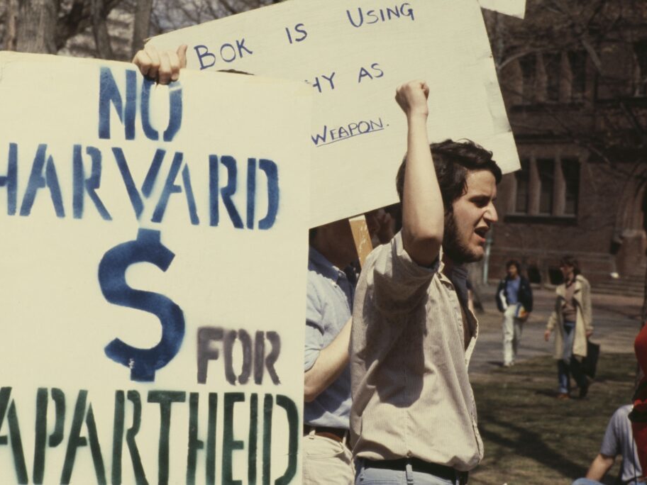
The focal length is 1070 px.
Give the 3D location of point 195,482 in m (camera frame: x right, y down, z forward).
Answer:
(-0.28, 0.53, 2.37)

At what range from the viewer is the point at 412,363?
2.65 m

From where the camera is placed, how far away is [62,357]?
2327 millimetres

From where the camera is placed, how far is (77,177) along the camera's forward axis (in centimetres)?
238

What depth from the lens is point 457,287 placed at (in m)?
2.87

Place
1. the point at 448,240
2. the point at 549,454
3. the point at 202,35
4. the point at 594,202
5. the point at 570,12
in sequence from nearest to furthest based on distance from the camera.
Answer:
the point at 448,240 < the point at 202,35 < the point at 549,454 < the point at 570,12 < the point at 594,202

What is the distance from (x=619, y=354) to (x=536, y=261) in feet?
68.6

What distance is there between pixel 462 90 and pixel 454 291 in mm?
778

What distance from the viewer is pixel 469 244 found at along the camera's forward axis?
276 centimetres

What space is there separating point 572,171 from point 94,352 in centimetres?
3775

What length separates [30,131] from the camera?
2.35 meters

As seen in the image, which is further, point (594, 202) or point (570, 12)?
point (594, 202)

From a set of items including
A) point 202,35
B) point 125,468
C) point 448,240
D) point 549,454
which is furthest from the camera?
point 549,454

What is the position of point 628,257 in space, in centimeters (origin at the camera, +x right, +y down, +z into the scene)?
(1029, 49, 3609)

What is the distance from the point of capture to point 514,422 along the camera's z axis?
10637mm

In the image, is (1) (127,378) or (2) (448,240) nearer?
(1) (127,378)

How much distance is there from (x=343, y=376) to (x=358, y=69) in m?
0.94

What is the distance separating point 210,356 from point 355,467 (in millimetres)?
730

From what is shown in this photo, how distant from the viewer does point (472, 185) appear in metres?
2.80

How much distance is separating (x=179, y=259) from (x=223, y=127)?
0.32 m

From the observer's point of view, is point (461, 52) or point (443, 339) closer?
point (443, 339)

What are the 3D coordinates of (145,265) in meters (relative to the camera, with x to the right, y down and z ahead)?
(-0.40, 0.05, 2.39)

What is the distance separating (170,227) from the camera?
2428 mm
